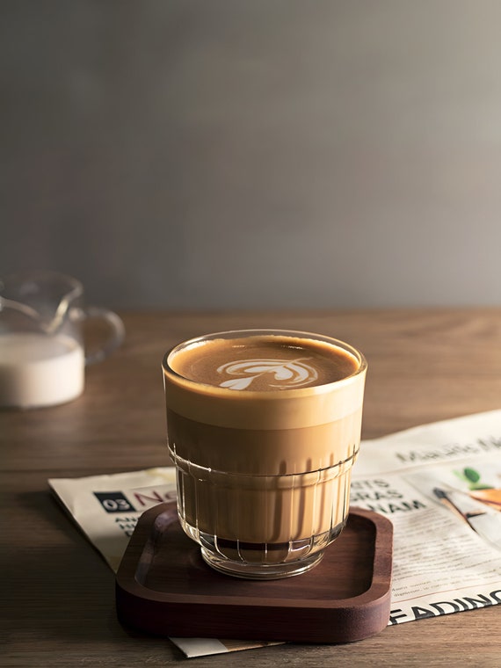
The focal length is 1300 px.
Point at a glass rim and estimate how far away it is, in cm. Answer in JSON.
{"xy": [262, 333], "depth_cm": 60.3}
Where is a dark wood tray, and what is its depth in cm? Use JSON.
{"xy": [253, 604], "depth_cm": 52.3}
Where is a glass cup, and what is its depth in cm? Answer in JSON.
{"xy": [263, 449], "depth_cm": 53.4}
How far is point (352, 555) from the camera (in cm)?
57.3
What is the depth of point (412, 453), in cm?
71.1
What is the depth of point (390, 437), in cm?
73.7
